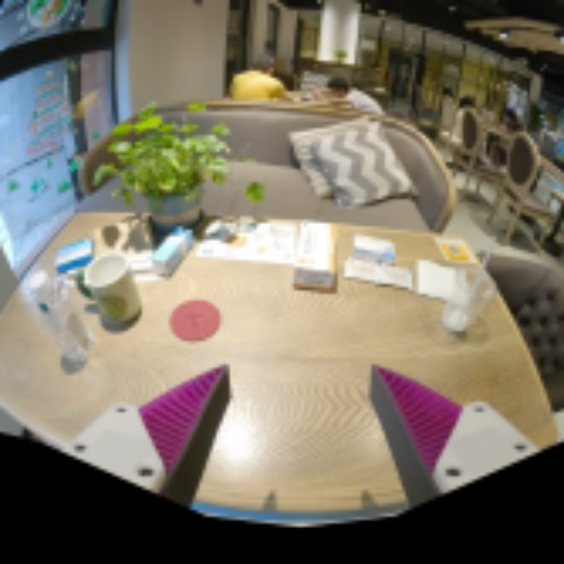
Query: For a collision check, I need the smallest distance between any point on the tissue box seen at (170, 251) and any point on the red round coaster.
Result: 8.8 centimeters.
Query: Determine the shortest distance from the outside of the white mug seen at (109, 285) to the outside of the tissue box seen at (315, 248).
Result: 27.7 centimeters.
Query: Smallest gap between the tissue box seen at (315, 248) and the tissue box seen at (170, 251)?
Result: 23.3 centimeters.
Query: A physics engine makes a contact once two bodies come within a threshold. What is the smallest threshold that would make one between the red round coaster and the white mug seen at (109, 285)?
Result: 5.3 centimeters.
